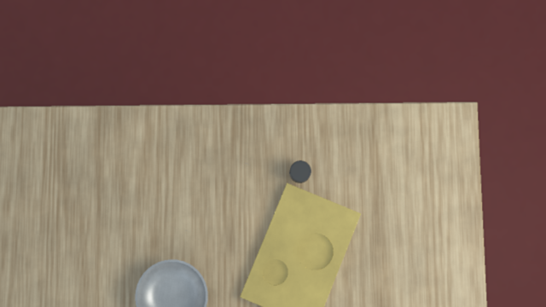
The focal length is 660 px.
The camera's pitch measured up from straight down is 7 deg.
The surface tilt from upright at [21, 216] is 90 deg.
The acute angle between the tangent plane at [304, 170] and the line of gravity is 90 deg.
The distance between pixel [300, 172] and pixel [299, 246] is 109 mm.
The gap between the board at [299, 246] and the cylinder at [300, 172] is 6 mm.
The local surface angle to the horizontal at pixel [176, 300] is 0 deg.
